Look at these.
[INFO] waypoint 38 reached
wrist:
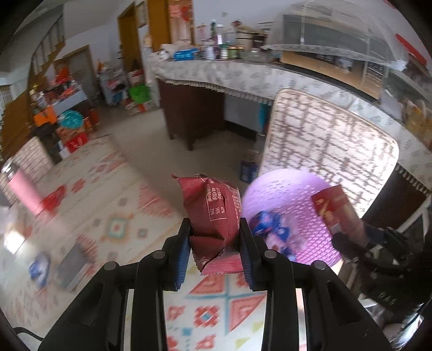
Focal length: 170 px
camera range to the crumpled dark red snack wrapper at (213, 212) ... 98 mm
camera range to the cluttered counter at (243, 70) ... 720 mm
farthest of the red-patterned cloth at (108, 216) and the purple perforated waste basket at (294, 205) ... the purple perforated waste basket
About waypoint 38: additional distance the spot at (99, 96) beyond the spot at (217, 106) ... 1440 mm
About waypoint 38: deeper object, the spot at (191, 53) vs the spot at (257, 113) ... the spot at (257, 113)
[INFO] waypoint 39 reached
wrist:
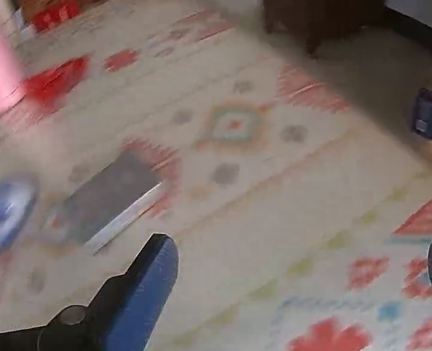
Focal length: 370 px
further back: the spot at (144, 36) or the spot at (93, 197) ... the spot at (144, 36)
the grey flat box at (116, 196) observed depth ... 289 mm
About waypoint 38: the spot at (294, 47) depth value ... 498 mm
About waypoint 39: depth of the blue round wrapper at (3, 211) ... 295 mm
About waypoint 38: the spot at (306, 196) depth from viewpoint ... 334 mm
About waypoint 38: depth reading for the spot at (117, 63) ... 2504 mm
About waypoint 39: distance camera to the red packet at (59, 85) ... 441 mm
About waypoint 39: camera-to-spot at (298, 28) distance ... 1579 mm
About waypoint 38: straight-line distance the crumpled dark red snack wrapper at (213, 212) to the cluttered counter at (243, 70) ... 868 mm
